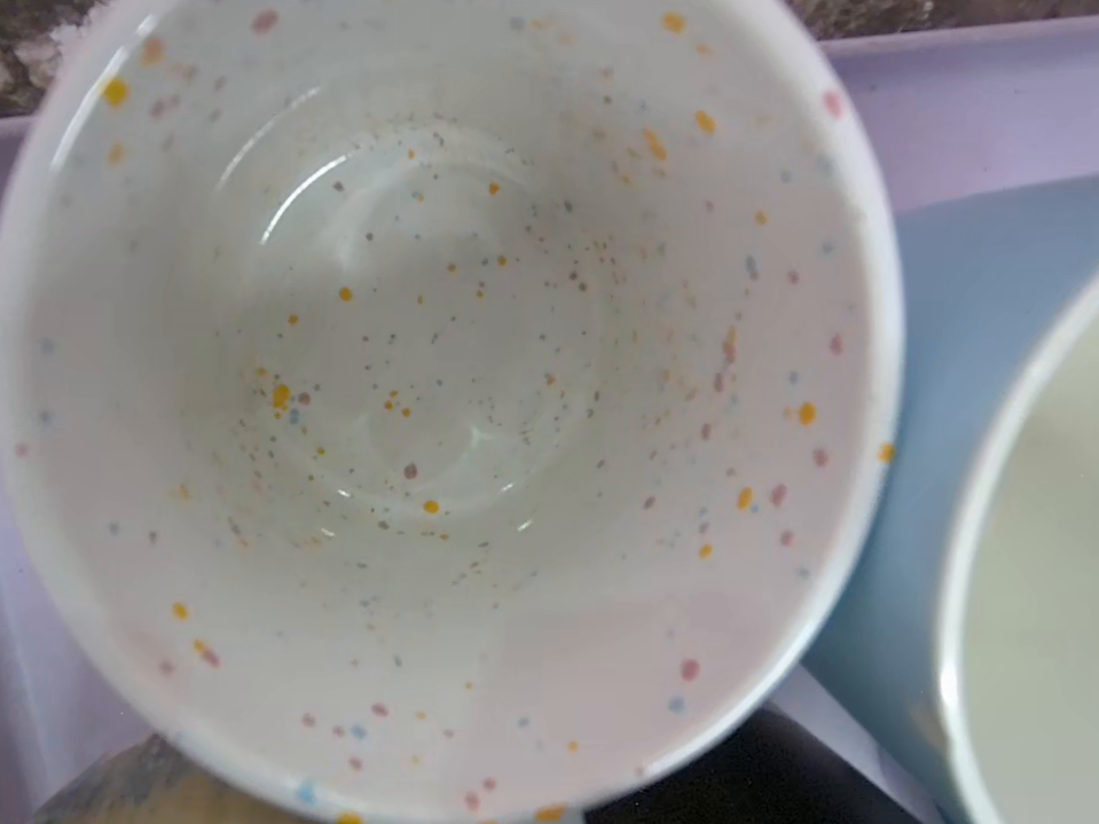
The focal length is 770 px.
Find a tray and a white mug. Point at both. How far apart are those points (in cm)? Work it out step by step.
Tray: at (1036, 101), depth ~ 17.2 cm
White mug: at (448, 301), depth ~ 15.9 cm
Gap across the image ~ 13.8 cm
Depth gap = 17.2 - 15.9 = 1.3 cm
Total distance = sqrt(gap across the image**2 + depth gap**2) = sqrt(13.8**2 + 1.3**2) = 13.9 cm
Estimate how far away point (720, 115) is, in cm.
8.4
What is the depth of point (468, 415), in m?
0.164
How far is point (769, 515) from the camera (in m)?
0.090
